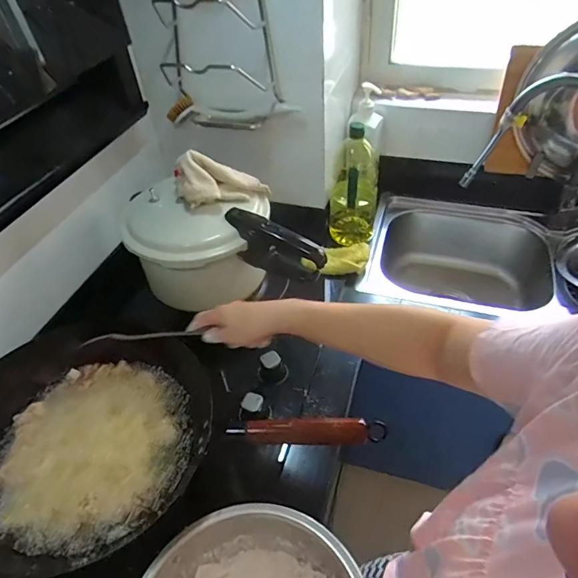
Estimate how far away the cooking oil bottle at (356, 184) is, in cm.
105.4
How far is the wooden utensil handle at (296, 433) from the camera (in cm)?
57.0
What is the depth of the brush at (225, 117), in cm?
96.8
